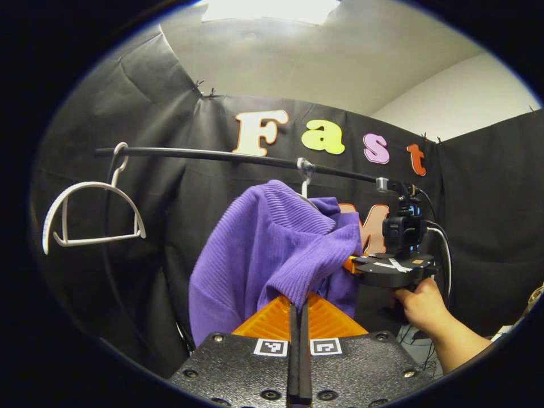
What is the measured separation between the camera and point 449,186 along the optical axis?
0.661 meters

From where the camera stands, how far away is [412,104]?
124.6cm

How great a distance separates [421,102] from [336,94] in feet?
3.302

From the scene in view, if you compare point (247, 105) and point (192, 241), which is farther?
point (247, 105)

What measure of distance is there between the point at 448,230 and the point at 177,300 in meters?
1.363

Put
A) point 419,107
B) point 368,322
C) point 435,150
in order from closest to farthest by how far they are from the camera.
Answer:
1. point 368,322
2. point 435,150
3. point 419,107

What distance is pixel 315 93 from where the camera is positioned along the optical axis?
5.684ft

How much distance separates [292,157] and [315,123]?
0.270m

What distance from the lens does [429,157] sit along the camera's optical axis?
2.759 feet

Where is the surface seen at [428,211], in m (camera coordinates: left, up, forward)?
(-0.802, -0.037, 0.678)

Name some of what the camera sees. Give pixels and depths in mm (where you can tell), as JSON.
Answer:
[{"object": "empty white hanger", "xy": [90, 215]}, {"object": "black rail", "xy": [192, 154], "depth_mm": 273}, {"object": "purple ribbed sweater", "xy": [260, 255]}]

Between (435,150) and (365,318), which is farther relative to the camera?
(435,150)

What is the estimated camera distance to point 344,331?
72 millimetres

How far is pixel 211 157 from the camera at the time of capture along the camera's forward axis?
0.943ft

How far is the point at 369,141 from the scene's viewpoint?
0.836 meters

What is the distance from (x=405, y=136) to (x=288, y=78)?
1428 mm

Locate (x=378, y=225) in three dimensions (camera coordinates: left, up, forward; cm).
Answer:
(-49.3, -11.5, 73.1)

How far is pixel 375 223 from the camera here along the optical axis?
73.0cm
